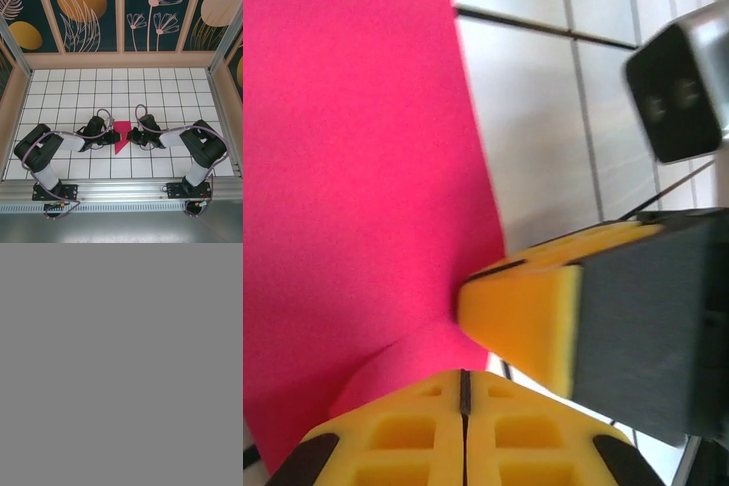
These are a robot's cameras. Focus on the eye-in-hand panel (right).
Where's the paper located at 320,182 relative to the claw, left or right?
For the paper located at 320,182, it's left.
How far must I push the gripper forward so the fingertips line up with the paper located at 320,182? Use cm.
Still 2.4 cm.
